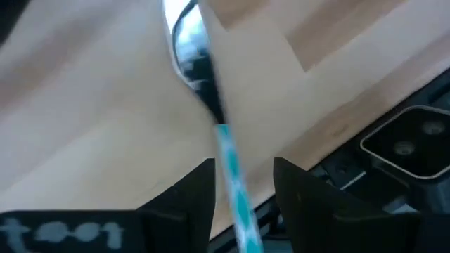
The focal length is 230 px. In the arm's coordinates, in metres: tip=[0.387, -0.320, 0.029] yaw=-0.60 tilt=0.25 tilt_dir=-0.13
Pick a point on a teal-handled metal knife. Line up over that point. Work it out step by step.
Teal-handled metal knife: pixel (230, 159)
Going straight down, the gripper lands at: (237, 155)
Error right in the image: about -0.004 m
Error up in the image: about -0.001 m
Image right, in the arm's axes = (cos(yaw), sin(yaw)) = (cos(-0.60), sin(-0.60)) = (0.825, -0.565)
Image up, in the arm's axes = (-sin(yaw), cos(yaw)) = (0.565, 0.825)
Move = error right * image right + error up * image up = -0.004 * (0.825, -0.565) + (-0.001) * (0.565, 0.825) = (-0.004, 0.001) m
Goal = tip + move = (0.387, -0.320) + (-0.004, 0.001) = (0.383, -0.319) m
Distance to move = sqrt((-0.004)^2 + 0.001^2) = 0.004 m
Lined up before the move (within 0.02 m)? 0.004 < 0.02, so yes
